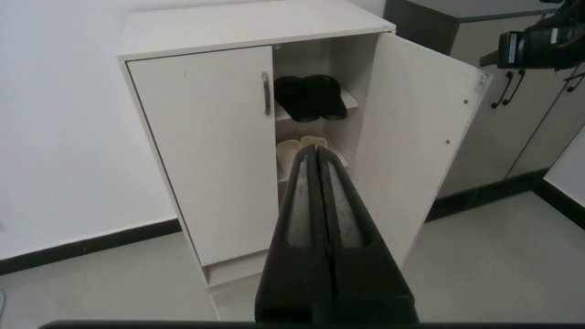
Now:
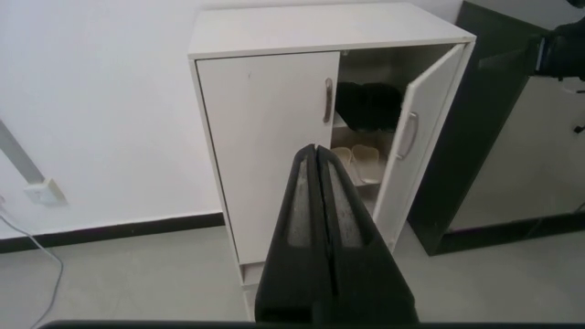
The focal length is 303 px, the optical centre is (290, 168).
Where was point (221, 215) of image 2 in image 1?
[177, 220]
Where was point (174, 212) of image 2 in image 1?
[128, 223]
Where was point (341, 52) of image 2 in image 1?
[273, 46]
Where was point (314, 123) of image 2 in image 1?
[256, 118]
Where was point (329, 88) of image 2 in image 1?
[266, 81]
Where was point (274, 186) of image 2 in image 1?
[225, 183]
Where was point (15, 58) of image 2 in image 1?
out of view
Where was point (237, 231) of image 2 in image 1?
[195, 235]
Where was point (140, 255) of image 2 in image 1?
[95, 272]
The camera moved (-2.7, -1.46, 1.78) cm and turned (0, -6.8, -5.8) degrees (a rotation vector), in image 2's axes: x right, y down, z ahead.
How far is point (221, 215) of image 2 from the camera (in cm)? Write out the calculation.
Match in image 1: (177, 220)
Lens distortion: small
Corrected for the turn = (177, 220) rotated by (0, 6.8, 5.8) degrees = (212, 209)
Parallax in x = 212 − 221 = -9 px, too small to triangulate
Depth ≈ 95.6 cm
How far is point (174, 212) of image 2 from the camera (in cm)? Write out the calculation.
Match in image 1: (128, 223)
Lens distortion: small
Corrected for the turn = (128, 223) rotated by (0, 6.8, 5.8) degrees = (167, 206)
Parallax in x = 167 − 174 = -7 px, too small to triangulate
Depth ≈ 91.8 cm
